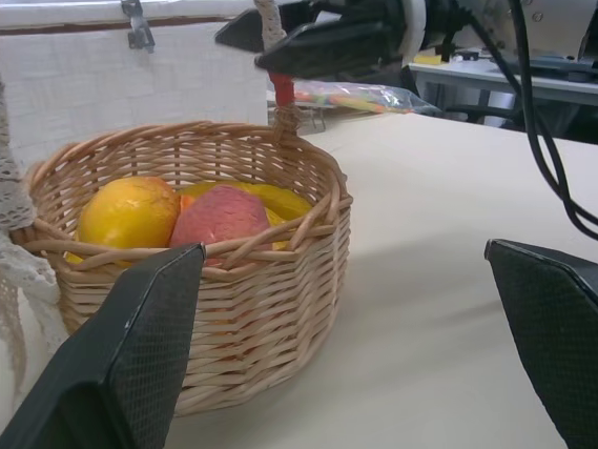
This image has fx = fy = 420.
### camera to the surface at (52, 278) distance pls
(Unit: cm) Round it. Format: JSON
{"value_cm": 17}

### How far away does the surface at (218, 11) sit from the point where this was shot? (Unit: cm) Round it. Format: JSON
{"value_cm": 48}

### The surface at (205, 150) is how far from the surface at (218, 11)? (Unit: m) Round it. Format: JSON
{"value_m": 0.23}

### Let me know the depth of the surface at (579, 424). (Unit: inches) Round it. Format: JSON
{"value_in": 3}

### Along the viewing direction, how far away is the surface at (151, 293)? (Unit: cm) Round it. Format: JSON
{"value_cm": 7}

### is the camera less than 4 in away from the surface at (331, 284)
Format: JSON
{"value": false}

